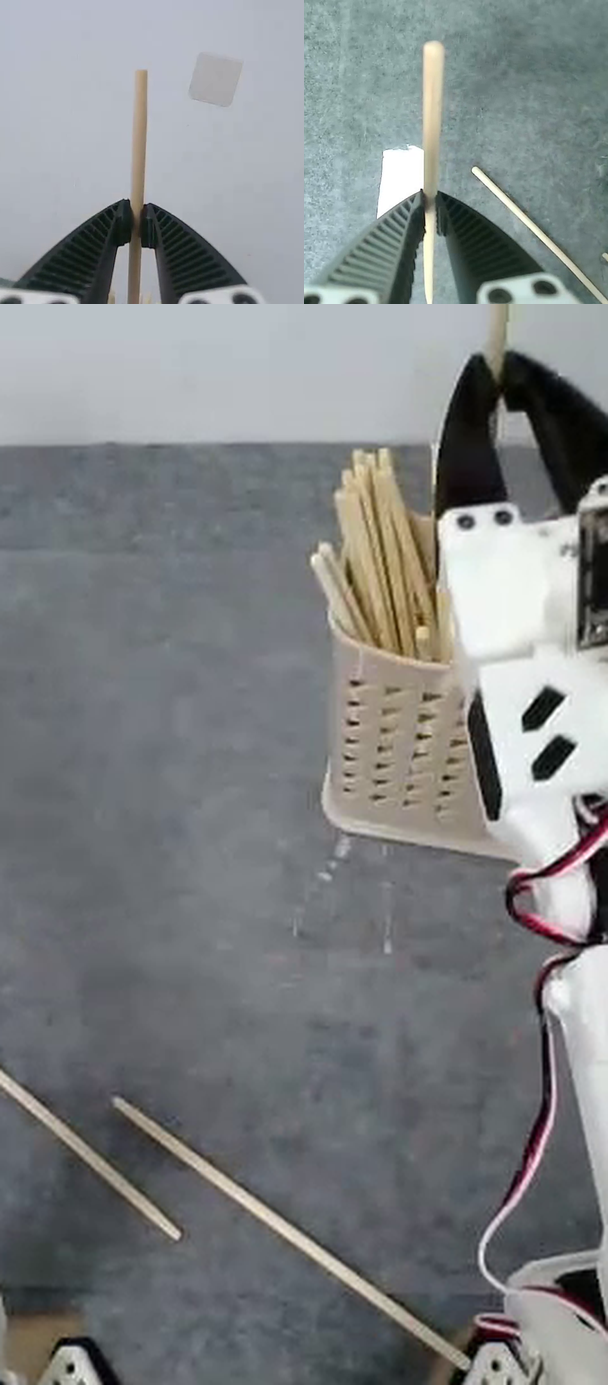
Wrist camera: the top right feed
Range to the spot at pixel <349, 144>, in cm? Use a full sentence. From where the picture was taken, the spot at pixel <349, 144> is about 21.6 centimeters away.
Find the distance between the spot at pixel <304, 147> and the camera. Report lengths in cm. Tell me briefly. The spot at pixel <304, 147> sits 21.6 centimeters from the camera.
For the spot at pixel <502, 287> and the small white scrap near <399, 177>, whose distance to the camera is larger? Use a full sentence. Given the spot at pixel <502, 287> and the small white scrap near <399, 177>, the farther one from the lens is the small white scrap near <399, 177>.
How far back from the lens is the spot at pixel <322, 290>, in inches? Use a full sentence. The estimated depth of the spot at pixel <322, 290> from the camera is 2.8 inches.
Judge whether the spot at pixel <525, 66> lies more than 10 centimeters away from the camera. yes
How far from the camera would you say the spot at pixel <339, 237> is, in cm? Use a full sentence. The spot at pixel <339, 237> lies at roughly 23.7 centimeters from the camera.
